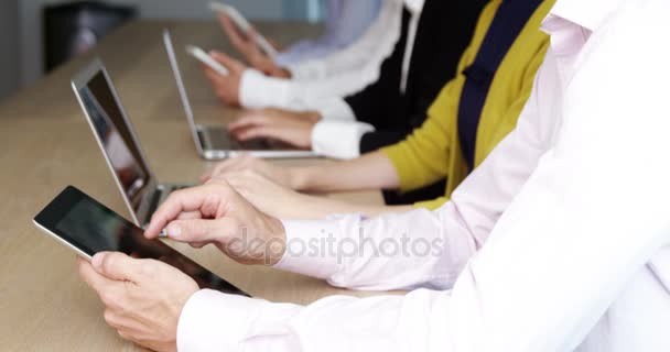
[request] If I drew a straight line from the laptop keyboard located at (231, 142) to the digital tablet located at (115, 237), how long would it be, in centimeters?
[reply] 72.4
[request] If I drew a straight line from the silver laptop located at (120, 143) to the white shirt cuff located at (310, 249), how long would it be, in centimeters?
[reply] 31.2
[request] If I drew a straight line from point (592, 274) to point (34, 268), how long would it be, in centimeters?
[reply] 66.0
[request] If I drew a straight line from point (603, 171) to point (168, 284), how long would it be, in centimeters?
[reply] 44.3
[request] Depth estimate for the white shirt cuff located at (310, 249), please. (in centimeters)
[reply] 151.5
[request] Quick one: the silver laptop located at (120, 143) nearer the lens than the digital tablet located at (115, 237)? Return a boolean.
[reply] False
